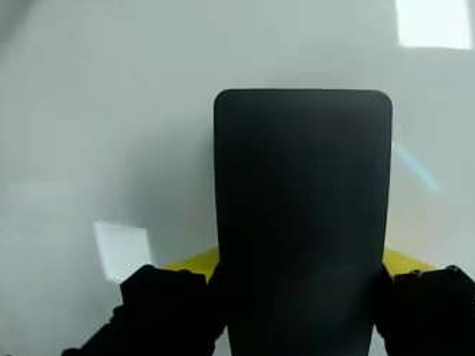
What's the distance from my viewpoint to the eraser located at (x=302, y=237)? No need to be exact.
Approximately 83 millimetres
Find out if pixel (x=94, y=59) is farther than 180 millimetres from the camera
No
Figure out whether pixel (x=283, y=170) or pixel (x=209, y=161) is nearer the camera.
Pixel (x=283, y=170)
Camera-to-pixel (x=393, y=44) range? No need to be exact.
Approximately 91 millimetres
Compute the depth of pixel (x=83, y=188) in camera coordinates. No need to be exact.
Approximately 136 millimetres
Depth reading at pixel (x=48, y=153)? No need to be exact.
Approximately 139 millimetres
